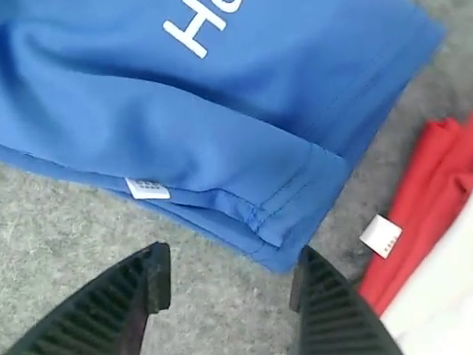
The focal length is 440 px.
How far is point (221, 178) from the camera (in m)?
0.180
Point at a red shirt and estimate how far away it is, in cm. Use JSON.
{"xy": [436, 194], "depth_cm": 18.6}
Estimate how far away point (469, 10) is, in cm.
18.7
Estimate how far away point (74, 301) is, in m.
0.101
